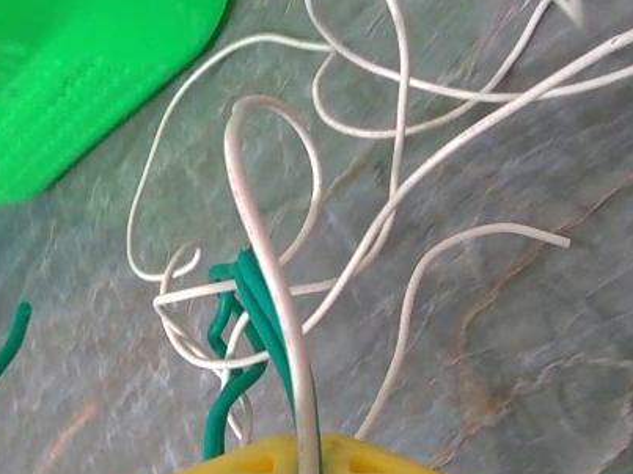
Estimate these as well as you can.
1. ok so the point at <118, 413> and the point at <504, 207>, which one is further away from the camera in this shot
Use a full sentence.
Between the point at <118, 413> and the point at <504, 207>, the object deeper in the scene is the point at <118, 413>.
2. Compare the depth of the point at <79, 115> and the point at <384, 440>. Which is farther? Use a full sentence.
Of the point at <79, 115> and the point at <384, 440>, the one sitting further away is the point at <79, 115>.
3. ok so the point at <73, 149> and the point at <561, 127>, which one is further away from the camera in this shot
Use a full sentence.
When the point at <73, 149> and the point at <561, 127> are compared by camera distance, the farther is the point at <73, 149>.
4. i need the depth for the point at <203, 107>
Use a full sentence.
In camera coordinates, the point at <203, 107> has a depth of 22.4 cm.
